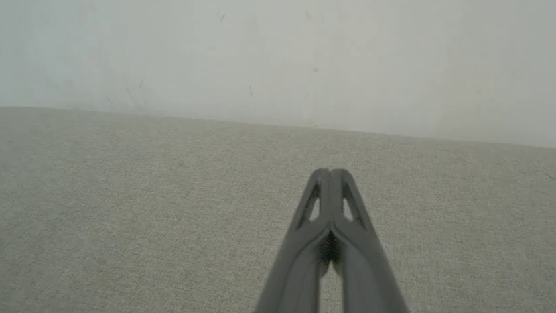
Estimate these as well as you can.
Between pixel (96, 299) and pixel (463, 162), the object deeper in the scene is pixel (463, 162).
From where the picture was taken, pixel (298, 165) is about 377 millimetres away.
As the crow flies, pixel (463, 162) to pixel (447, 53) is 197 millimetres.
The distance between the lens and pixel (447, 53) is 464 millimetres.
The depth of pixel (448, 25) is 444 millimetres.
